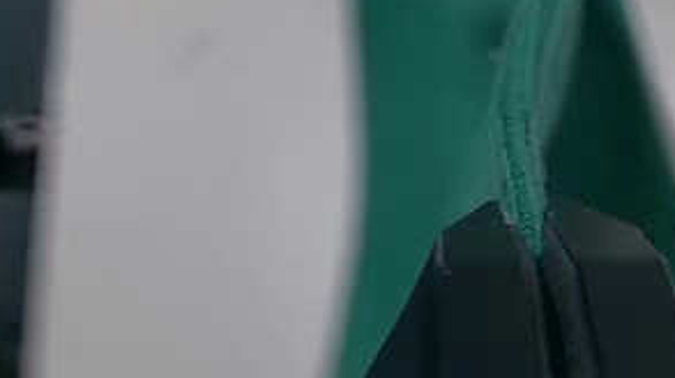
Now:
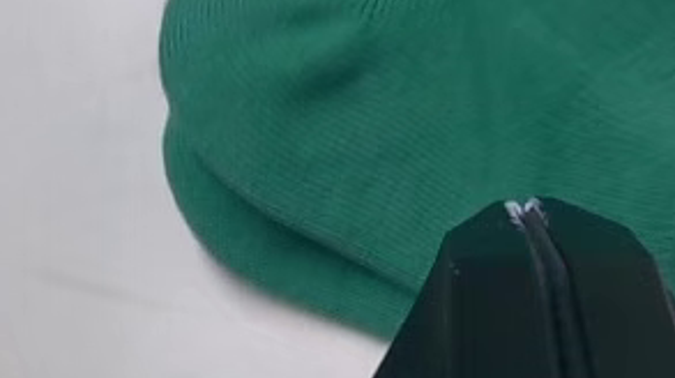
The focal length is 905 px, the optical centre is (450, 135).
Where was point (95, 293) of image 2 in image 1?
out of view
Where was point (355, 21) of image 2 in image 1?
hidden
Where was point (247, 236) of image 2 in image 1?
out of view
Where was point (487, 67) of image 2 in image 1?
hidden
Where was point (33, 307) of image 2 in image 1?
out of view
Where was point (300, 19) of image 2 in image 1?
hidden
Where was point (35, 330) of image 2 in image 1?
out of view
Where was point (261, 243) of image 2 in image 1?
out of view
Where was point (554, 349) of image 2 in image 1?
on the gripper
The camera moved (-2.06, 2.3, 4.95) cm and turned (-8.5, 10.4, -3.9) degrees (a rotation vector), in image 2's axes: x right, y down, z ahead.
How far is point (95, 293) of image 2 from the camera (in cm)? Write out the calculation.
In image 1: out of view, so can't triangulate
Depth by eye ≈ 12.8 cm
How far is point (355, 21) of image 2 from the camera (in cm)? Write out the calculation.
In image 1: hidden, so can't triangulate
Depth by eye ≈ 12.3 cm
